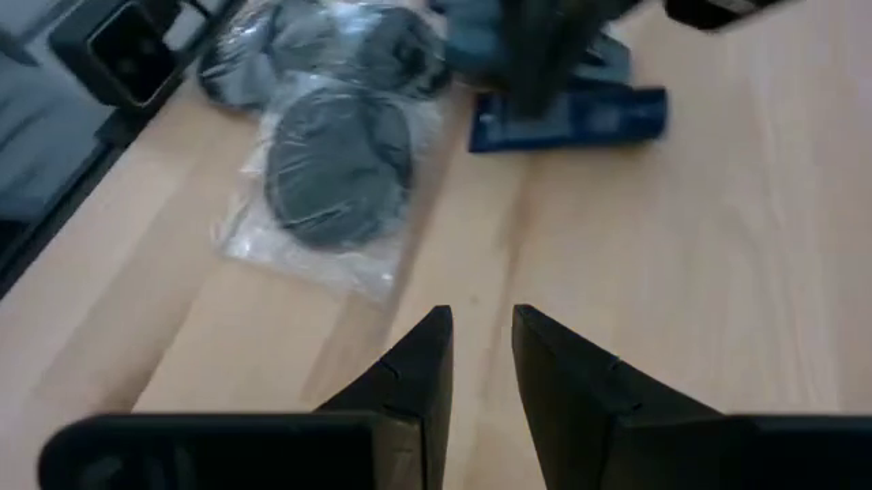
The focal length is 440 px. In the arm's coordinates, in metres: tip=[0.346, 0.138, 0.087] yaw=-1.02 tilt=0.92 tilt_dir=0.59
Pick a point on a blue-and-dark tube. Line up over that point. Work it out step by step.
Blue-and-dark tube: pixel (572, 120)
Spot straight below the gripper: (475, 402)
Error right in the image ≈ 0.056 m
Error up in the image ≈ 0.137 m
Image right, in the arm's axes = (cos(yaw), sin(yaw)) = (cos(-1.02), sin(-1.02)) = (0.523, -0.852)
Image up, in the arm's axes = (-sin(yaw), cos(yaw)) = (0.852, 0.523)
Move = error right × image right + error up × image up = 0.056 × (0.523, -0.852) + 0.137 × (0.852, 0.523) = (0.146, 0.024) m
Target = tip + move = (0.346, 0.138) + (0.146, 0.024) = (0.492, 0.162) m
Length of the move = √(0.146² + 0.024²) = 0.148 m
Lined up already (within 0.02 m)? 0.148 ≥ 0.02, so no
